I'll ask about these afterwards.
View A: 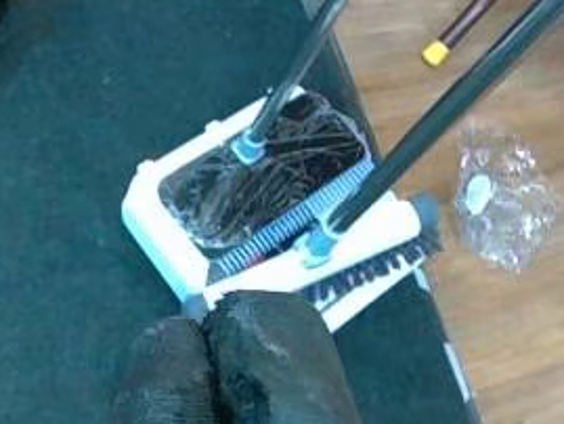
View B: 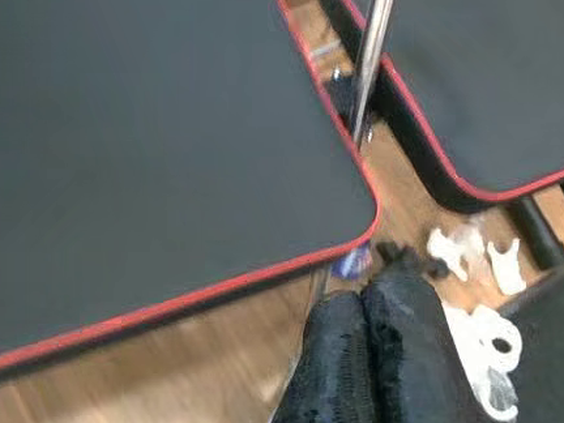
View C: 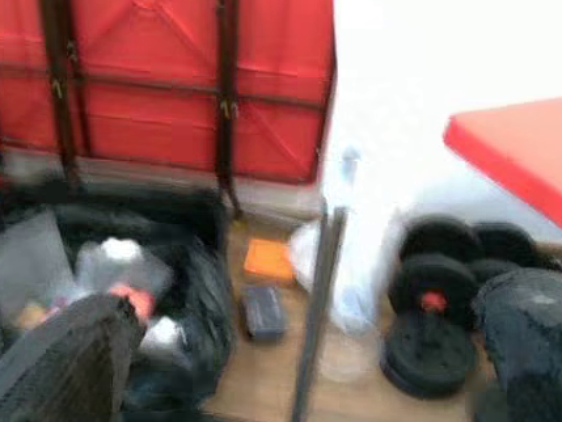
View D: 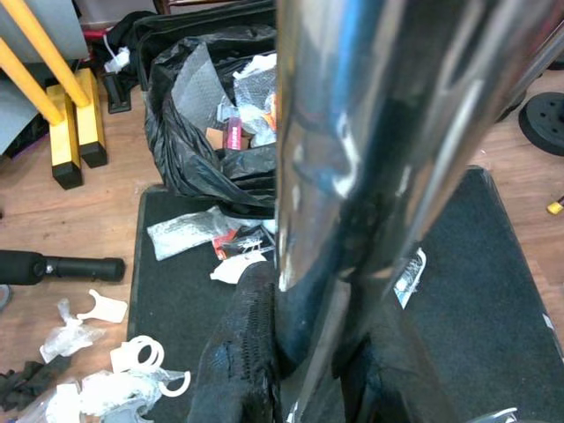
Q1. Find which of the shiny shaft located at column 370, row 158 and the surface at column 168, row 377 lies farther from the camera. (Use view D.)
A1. For the shiny shaft located at column 370, row 158 versus the surface at column 168, row 377, the deeper object is the surface at column 168, row 377.

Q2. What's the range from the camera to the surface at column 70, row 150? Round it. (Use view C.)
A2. The z-distance from the camera to the surface at column 70, row 150 is 121 cm.

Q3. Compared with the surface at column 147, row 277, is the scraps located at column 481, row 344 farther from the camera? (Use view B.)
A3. yes

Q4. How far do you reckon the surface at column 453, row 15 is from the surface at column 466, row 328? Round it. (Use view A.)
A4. The vector from the surface at column 453, row 15 to the surface at column 466, row 328 has a length of 40 cm.

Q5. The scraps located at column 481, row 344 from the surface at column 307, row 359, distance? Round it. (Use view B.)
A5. The distance from the scraps located at column 481, row 344 to the surface at column 307, row 359 is 80 cm.

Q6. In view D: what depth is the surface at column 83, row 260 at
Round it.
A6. The distance between the lens and the surface at column 83, row 260 is 75 cm.

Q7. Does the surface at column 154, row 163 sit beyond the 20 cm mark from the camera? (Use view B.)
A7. yes

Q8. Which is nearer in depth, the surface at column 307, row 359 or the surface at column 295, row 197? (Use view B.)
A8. Of the surface at column 307, row 359 and the surface at column 295, row 197, nearest the camera position is the surface at column 307, row 359.

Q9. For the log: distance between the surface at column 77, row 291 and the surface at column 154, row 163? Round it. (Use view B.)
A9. Straight-line distance, the surface at column 77, row 291 to the surface at column 154, row 163: 9 cm.

